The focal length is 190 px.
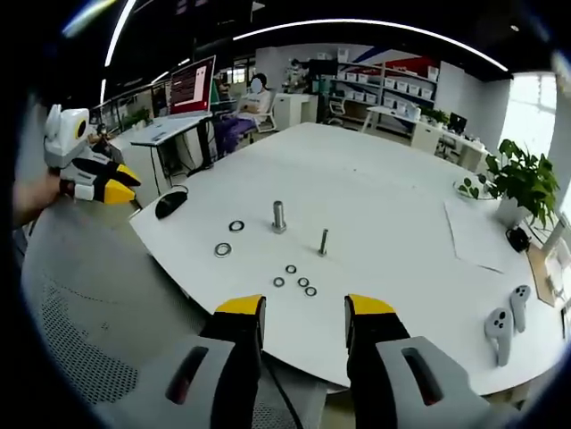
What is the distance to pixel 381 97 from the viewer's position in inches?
158.39

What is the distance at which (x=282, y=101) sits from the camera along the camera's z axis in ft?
10.445

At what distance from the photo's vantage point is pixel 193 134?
75.04 inches

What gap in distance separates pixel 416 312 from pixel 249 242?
1.110ft

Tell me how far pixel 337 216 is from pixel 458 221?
0.397m

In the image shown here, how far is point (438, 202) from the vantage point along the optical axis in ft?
1.621

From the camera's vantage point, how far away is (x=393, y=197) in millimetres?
500

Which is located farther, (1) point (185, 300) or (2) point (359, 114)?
(2) point (359, 114)

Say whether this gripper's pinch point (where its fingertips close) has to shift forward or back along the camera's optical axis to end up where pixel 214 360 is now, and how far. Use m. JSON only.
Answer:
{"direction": "back", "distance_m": 0.083}

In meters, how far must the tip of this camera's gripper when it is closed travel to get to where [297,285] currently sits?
0.177

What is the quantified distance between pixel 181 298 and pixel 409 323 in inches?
15.49

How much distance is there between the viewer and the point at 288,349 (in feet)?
0.685

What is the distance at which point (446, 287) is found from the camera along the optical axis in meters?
0.268

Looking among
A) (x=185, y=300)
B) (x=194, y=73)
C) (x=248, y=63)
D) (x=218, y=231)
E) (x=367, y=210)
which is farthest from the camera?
(x=248, y=63)

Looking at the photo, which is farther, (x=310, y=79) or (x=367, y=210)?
(x=310, y=79)

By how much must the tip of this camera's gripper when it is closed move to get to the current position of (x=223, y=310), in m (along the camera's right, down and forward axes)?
(-0.049, -0.006, -0.047)

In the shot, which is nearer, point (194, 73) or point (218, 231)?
point (218, 231)

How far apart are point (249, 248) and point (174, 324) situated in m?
0.208

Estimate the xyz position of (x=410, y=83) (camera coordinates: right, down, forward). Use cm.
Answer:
(292.3, -338.5, 335.8)

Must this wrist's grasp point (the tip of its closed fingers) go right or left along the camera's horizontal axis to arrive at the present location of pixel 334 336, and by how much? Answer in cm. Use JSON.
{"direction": "right", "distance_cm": 4.0}

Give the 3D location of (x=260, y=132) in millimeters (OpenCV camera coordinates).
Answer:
(-489, -1059, 2270)

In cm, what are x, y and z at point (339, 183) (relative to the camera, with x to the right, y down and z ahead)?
(12.1, -8.9, 54.5)

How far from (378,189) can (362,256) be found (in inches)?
10.53

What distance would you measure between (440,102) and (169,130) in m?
5.444

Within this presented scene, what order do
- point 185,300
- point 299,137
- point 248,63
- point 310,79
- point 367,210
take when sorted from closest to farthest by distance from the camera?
point 185,300 < point 367,210 < point 299,137 < point 310,79 < point 248,63

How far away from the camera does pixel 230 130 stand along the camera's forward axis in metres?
1.949

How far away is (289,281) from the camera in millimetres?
298
